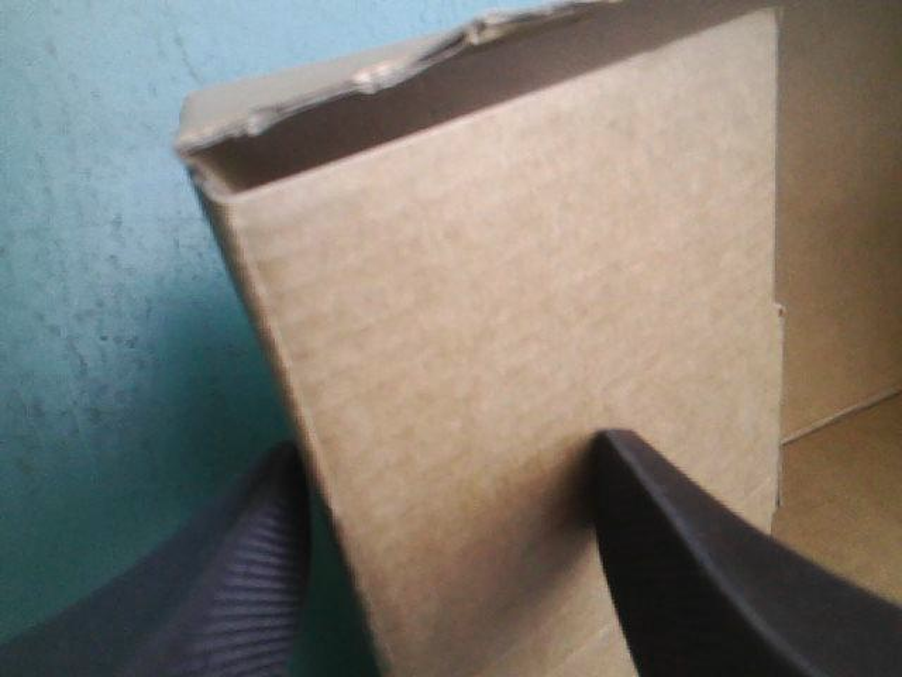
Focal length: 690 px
What move in the plane perpendicular to the gripper's axis makes the tool tip face the box at (502, 240) head-on? Report lengths in metres. A rough figure will do.
right by 0.01, up by 0.05

Find the depth of the box at (502, 240). Report lengths in metres. A rough figure will do. Just the number.
0.10

